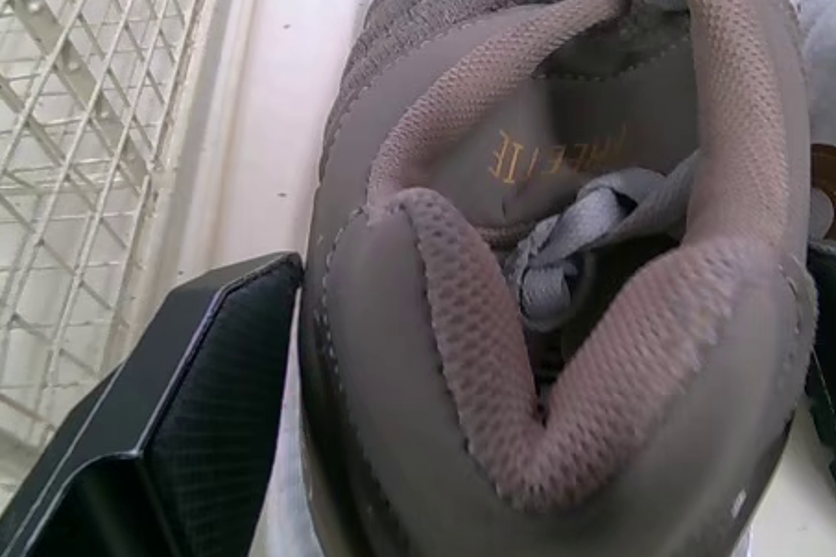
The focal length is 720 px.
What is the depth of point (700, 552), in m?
0.061
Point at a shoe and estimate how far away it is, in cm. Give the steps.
Location: (558, 297)
Opposite edges: (316, 200), (807, 200)
Size in pixels = 807 - 316 = 491 px
True size ≈ 6.2 cm
Depth = focal length · true size / size in pixels = 720 · 6.2 / 491 = 9.1 cm
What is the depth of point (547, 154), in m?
0.097
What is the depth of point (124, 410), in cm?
6.2
